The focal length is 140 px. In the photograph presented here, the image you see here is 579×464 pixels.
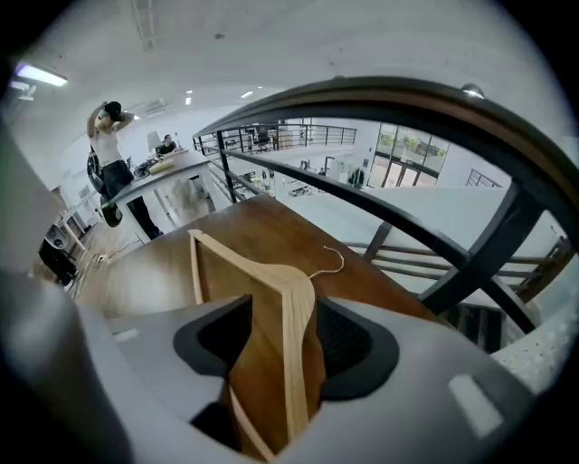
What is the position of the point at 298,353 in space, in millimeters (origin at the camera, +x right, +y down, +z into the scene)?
(14, 143, 125)

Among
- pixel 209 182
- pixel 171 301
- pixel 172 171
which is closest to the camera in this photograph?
pixel 171 301

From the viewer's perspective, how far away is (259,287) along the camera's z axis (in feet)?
0.64

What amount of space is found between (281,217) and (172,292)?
10.79 inches

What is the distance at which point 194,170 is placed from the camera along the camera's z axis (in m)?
0.87

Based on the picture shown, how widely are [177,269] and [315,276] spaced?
0.829ft

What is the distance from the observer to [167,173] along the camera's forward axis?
2.528 ft

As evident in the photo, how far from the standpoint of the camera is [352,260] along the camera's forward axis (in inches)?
8.97

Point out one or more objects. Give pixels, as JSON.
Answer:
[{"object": "hanger", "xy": [295, 308]}]

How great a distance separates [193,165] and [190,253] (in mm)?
926

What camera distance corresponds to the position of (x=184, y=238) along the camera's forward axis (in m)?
0.28

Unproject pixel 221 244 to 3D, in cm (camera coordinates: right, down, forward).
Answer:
(-12.7, 3.0, 25.6)

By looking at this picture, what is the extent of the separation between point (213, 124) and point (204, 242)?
1.02 m

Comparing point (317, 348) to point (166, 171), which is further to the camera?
point (166, 171)

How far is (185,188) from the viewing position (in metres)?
2.49

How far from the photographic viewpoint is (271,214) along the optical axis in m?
0.34

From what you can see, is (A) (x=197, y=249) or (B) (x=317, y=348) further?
(A) (x=197, y=249)

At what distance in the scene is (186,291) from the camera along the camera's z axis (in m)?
0.19
